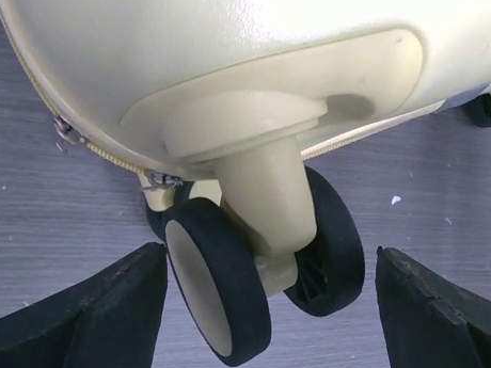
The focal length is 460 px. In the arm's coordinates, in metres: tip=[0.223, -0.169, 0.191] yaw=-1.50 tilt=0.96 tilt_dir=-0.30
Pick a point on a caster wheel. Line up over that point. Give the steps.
Caster wheel: at (212, 265)
Where the gripper would land: (269, 258)
Offset right in the image ~ -0.021 m
Offset up in the image ~ -0.001 m
Image right, in the arm's axes = (cos(yaw), sin(yaw)) = (cos(-1.50), sin(-1.50)) = (0.071, -0.997)
Image up, in the arm's axes = (-sin(yaw), cos(yaw)) = (0.997, 0.071)
Move = offset right * image right + offset up * image up = -0.021 * (0.071, -0.997) + (-0.001) * (0.997, 0.071) = (-0.002, 0.021) m
Target = tip + move = (0.223, -0.169) + (-0.002, 0.021) = (0.221, -0.148) m
Length of the move = sqrt((-0.002)**2 + 0.021**2) = 0.021 m
Lined up before the move (within 0.02 m)? 0.021 >= 0.02, so no
